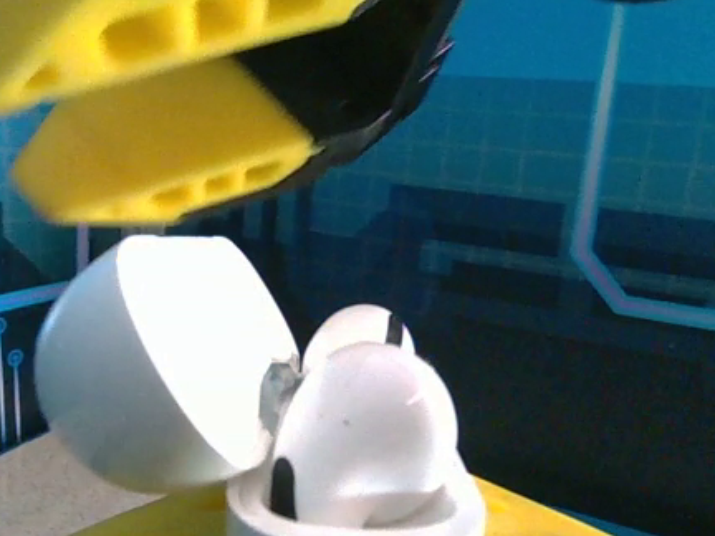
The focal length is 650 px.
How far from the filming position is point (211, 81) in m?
0.146

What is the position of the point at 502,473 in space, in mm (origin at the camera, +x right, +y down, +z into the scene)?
(150, 214, 671)

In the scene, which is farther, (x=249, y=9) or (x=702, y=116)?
(x=702, y=116)

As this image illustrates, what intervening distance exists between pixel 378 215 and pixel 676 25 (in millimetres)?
317

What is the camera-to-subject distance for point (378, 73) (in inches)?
5.77

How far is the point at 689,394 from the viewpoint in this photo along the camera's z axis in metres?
0.593

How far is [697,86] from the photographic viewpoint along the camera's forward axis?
21.83 inches

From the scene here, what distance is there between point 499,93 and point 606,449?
35.7cm

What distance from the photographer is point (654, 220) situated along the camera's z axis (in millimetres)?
584

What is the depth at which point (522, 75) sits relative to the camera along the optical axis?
606 mm

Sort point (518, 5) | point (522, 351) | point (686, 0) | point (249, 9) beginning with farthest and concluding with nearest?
1. point (522, 351)
2. point (518, 5)
3. point (686, 0)
4. point (249, 9)

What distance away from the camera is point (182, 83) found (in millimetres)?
144

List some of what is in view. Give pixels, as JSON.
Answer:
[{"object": "earbuds", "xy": [374, 425]}]

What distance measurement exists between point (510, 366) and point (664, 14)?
34.6cm

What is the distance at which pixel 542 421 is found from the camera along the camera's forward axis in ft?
2.128

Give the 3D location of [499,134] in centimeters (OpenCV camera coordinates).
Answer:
(13.5, -12.7, 62.3)

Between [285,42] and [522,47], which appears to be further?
[522,47]

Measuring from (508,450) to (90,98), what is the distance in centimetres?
61.2
